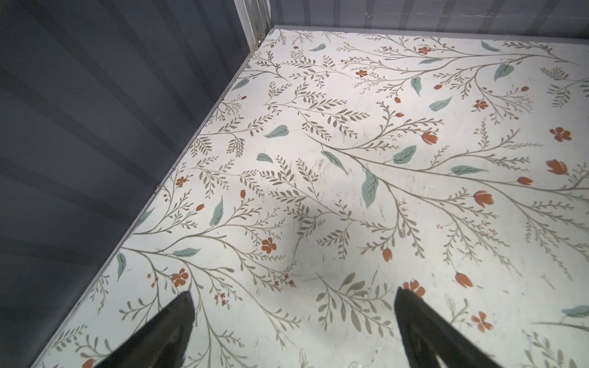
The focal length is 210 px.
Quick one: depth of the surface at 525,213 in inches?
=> about 6.9 inches
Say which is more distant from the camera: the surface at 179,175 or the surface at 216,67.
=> the surface at 216,67
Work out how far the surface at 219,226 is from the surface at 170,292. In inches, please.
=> about 2.8 inches
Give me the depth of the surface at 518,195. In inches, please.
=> about 7.3 inches
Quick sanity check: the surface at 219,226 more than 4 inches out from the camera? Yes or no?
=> yes
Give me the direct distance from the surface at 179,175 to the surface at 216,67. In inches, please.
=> about 8.2 inches
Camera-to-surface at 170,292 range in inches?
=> about 7.7 inches
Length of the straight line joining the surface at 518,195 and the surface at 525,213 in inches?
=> about 0.7 inches
